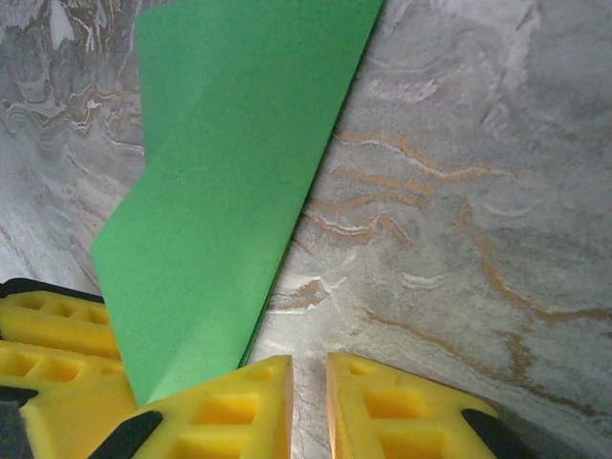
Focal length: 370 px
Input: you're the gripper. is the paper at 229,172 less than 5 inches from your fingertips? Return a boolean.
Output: true
